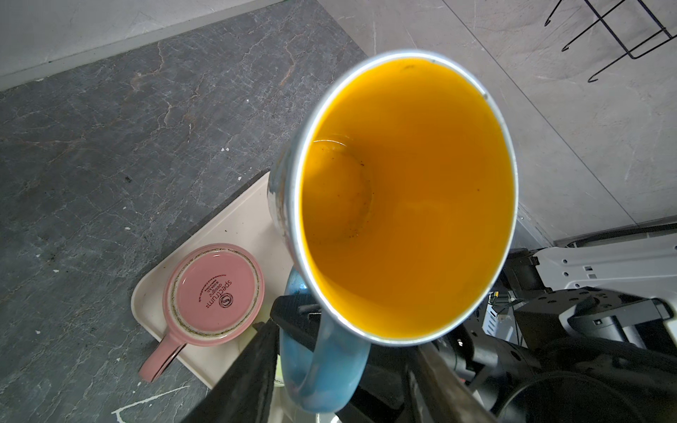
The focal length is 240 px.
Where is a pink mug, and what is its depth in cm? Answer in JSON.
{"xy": [212, 298], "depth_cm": 21.8}
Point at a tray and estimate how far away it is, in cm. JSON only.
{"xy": [241, 226], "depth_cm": 36.1}
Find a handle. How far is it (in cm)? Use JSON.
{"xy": [321, 375], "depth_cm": 8.3}
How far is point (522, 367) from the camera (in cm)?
13.9
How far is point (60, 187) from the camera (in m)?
0.29
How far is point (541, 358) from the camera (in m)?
0.15
